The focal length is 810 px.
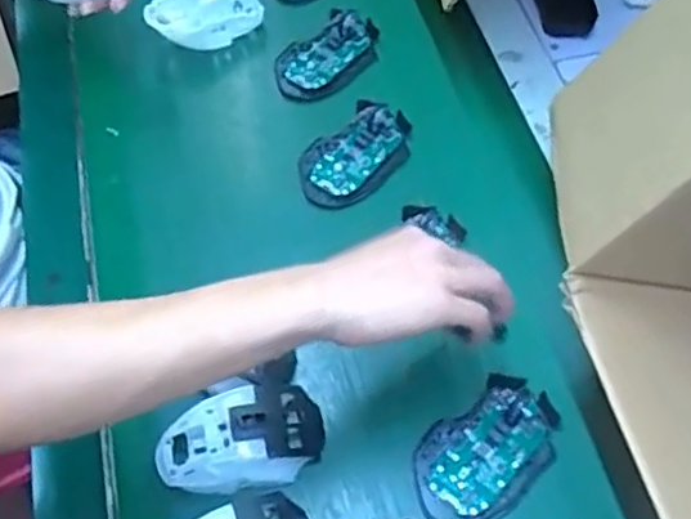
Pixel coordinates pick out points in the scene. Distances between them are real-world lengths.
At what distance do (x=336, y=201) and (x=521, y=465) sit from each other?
0.266m

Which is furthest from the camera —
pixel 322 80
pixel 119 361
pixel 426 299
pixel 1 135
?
pixel 1 135

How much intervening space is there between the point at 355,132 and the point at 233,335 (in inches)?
12.69

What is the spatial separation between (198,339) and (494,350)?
25.6cm

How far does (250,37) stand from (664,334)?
19.22 inches

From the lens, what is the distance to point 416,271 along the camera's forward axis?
0.485 metres

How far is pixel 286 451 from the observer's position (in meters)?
0.565

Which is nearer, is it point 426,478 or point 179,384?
point 179,384

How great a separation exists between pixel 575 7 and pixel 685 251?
328mm

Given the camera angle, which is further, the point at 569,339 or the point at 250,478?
the point at 569,339

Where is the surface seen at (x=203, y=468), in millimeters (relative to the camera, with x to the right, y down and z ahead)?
(-96, 141, 553)

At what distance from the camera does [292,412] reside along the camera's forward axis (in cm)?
58.2

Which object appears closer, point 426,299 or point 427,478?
point 426,299

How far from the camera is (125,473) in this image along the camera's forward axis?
0.582m

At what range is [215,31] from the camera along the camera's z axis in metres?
0.805

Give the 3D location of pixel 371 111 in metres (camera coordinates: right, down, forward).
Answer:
(0.023, -0.134, 0.726)

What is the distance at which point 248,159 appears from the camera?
2.439 feet

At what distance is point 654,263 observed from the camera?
1.910 ft

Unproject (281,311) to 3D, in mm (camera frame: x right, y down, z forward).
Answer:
(-37, 29, 465)

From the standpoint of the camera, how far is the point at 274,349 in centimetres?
46.3

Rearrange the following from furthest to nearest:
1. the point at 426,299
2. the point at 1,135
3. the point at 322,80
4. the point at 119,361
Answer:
the point at 1,135
the point at 322,80
the point at 426,299
the point at 119,361

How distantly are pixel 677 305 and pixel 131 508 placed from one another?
0.413 metres

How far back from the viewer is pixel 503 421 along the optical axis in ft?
1.887
